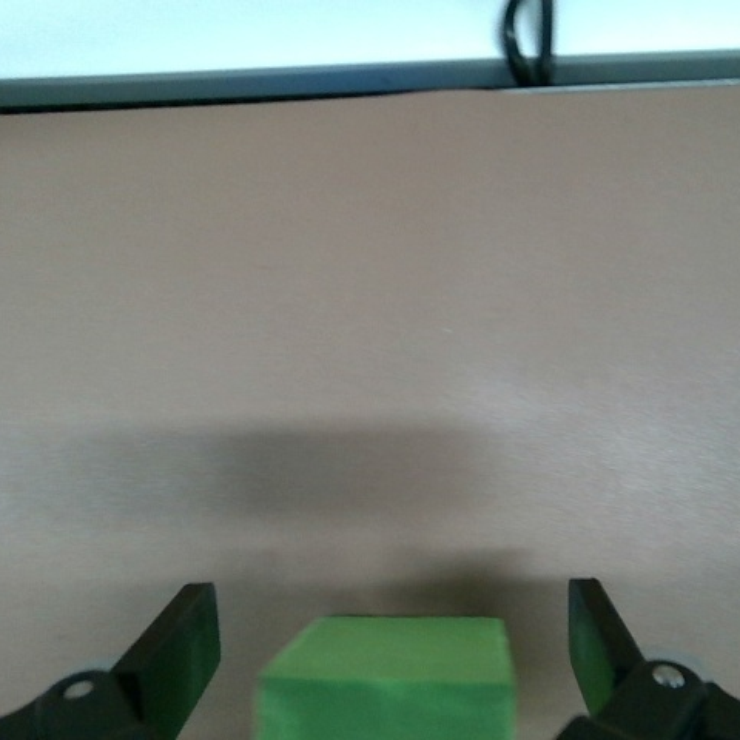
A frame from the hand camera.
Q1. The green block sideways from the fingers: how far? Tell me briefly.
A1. 0.7 centimeters to the left, approximately.

